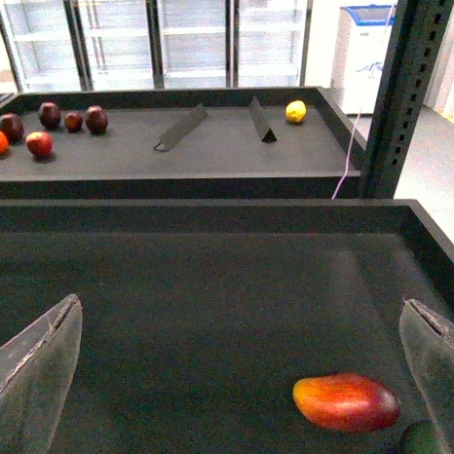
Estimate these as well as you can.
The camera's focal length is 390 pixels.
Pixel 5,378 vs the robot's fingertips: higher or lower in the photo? In the photo, pixel 5,378 appears lower than the robot's fingertips.
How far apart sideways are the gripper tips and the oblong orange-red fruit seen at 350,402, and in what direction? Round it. I'd say 0.16m to the right.
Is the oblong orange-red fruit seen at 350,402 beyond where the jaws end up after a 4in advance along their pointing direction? Yes
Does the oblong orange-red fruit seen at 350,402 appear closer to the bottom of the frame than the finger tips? Yes.
